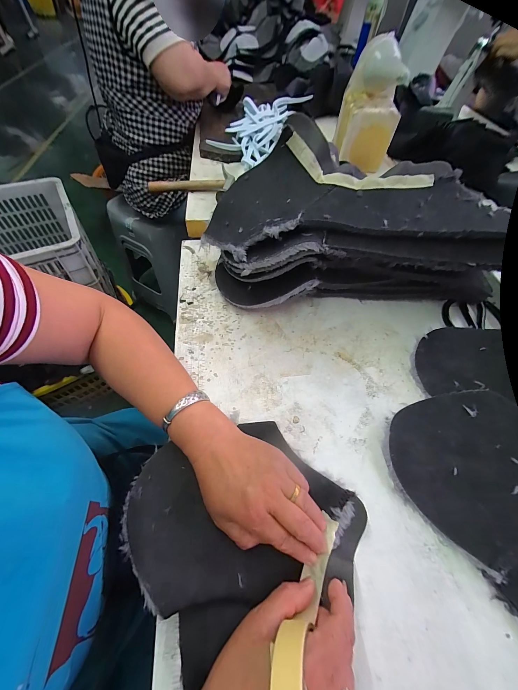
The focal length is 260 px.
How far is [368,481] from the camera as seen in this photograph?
302 mm

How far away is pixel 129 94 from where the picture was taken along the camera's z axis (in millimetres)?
694

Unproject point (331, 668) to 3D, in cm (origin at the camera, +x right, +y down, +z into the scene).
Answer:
(5.0, 22.2, 17.7)

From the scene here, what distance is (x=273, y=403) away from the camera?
349 mm

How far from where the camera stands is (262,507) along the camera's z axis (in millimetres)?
233

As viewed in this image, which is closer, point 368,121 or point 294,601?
point 294,601

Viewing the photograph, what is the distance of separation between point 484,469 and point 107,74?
3.755 feet

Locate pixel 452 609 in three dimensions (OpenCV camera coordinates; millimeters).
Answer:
(183, 251, 245)

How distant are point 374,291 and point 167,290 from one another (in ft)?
3.02

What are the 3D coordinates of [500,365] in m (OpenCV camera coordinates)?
(0.344, 0.030, 0.368)

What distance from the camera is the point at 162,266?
1.03 m

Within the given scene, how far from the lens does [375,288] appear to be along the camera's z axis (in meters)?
0.44

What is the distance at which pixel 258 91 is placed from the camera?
1098 millimetres

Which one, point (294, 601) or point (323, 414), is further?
point (323, 414)

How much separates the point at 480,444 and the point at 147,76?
1.04 m

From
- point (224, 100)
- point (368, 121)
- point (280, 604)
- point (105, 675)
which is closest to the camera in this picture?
point (280, 604)

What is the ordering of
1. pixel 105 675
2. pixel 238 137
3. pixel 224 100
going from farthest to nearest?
pixel 224 100, pixel 238 137, pixel 105 675

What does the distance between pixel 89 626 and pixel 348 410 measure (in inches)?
13.10

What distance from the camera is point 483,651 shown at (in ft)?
0.76

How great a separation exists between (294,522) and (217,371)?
0.677 feet

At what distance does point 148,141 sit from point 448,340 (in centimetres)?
93.7

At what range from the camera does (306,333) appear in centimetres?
41.2

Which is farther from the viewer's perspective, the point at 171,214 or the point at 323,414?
the point at 171,214
